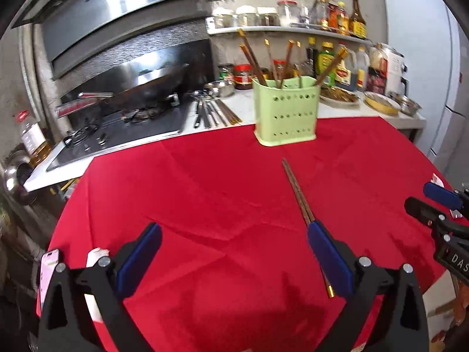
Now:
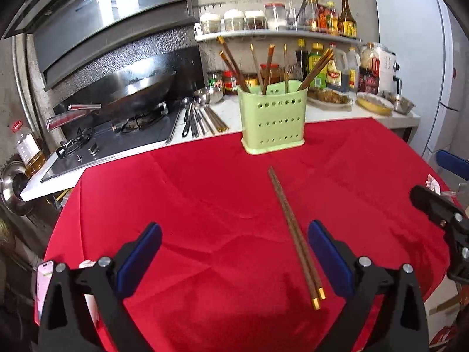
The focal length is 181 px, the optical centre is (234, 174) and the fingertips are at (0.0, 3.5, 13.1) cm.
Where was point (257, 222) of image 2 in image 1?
[273, 212]
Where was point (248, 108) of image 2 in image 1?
[264, 101]
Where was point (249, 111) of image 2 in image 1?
[264, 103]
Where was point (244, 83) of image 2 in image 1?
[261, 76]
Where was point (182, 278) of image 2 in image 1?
[190, 270]
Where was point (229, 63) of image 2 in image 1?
[249, 56]
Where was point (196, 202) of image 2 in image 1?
[209, 191]
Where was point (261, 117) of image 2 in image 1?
[276, 110]
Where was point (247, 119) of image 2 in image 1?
[262, 111]
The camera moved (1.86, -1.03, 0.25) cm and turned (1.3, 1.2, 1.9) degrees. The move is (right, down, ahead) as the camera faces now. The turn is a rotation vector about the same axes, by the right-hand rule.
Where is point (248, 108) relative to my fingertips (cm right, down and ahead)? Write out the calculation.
Match in image 1: (264, 101)
Lens distortion: small
With the camera's turn undone = (264, 101) rotated by (-1.3, -1.2, -1.9) degrees = (258, 105)
Disparity in x = 258 - 248 = 10 px
Pixels from centre = 258 - 234 = 24 px
Depth = (focal length * move right - pixels from centre * move ahead) / disparity = (181 * 1.86 - 24 * 0.25) / 10 = (336.66 - 6) / 10 = 330.66 / 10 = 33.1 cm
Right of the camera: about 2.8 cm
Down from the camera: about -12.5 cm
Offset = (right, down, depth) - fingertips = (2.8, -12.5, 33.1) - (0.0, 3.5, 13.1) = (2.8, -16.0, 20.0) cm
Between the fingers? no
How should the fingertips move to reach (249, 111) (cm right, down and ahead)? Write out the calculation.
Match in image 1: (264, 103)
Lens distortion: small
With the camera's turn undone = (264, 103) rotated by (-1.3, -1.2, -1.9) degrees = (258, 107)
Disparity in x = 258 - 249 = 9 px, too small to triangulate
Estimated depth: about 33.1 cm
Right of the camera: about 2.9 cm
Down from the camera: about -12.0 cm
Offset = (right, down, depth) - fingertips = (2.9, -12.0, 33.1) - (0.0, 3.5, 13.1) = (2.9, -15.5, 20.0) cm
Between the fingers? no
